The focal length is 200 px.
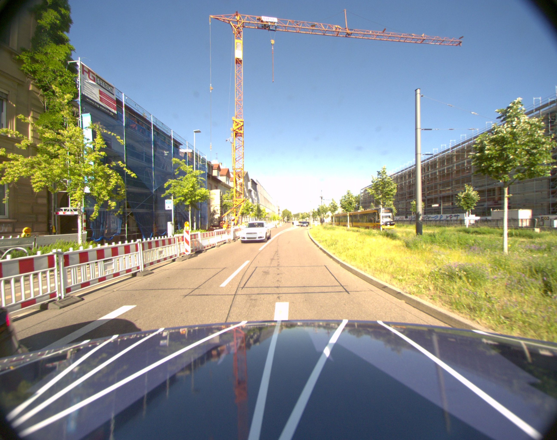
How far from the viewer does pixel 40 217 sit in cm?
955

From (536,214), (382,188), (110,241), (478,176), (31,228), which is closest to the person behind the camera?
(478,176)

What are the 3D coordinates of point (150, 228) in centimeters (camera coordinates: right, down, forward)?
(-1103, 54, 1678)

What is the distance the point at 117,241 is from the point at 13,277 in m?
12.6

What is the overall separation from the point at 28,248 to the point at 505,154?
17.9 metres

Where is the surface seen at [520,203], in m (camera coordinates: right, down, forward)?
(43.99, -3.32, 35.66)

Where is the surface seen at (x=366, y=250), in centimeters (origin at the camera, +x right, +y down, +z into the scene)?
(366, 117, 824)

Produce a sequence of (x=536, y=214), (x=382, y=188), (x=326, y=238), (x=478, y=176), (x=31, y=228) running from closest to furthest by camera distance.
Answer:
(x=478, y=176)
(x=31, y=228)
(x=326, y=238)
(x=382, y=188)
(x=536, y=214)

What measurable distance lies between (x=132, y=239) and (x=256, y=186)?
56609 mm

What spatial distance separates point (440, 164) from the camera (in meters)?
57.5

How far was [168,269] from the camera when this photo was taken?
288 inches

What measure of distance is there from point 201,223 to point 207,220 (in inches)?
101

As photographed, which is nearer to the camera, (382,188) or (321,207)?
(382,188)

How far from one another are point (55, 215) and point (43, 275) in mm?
9568

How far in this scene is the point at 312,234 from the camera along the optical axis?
19.5m

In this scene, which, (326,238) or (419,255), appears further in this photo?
(326,238)

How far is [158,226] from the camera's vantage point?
51.7 ft

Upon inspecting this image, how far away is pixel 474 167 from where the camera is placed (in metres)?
7.25

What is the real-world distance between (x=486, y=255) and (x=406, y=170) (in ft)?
270

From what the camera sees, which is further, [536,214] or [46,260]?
[536,214]

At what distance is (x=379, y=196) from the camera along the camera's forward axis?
17.6 metres

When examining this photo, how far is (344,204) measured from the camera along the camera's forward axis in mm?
26779

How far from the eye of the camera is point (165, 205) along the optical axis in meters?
16.8
